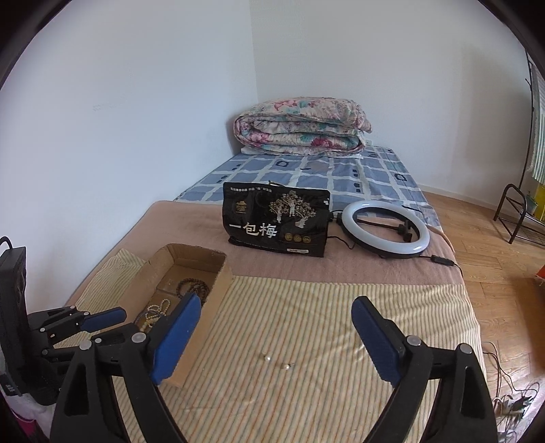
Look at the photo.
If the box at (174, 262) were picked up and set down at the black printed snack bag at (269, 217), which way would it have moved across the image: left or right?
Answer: right
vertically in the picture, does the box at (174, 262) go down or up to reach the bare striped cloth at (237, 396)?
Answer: down
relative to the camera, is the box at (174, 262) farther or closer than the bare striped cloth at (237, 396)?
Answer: farther
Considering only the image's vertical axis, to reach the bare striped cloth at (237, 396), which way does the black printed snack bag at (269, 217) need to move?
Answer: down
